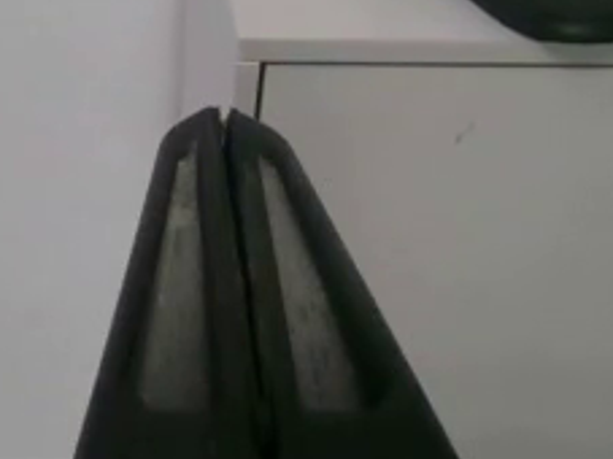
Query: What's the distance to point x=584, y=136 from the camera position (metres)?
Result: 0.410 m
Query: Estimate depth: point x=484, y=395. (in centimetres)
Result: 52.8 cm
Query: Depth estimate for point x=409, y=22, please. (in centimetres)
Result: 36.7 cm
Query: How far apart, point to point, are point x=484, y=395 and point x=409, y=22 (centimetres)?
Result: 24.7 cm
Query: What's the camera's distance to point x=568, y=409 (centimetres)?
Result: 55.3 cm
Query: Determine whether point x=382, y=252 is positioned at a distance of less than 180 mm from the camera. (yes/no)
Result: No
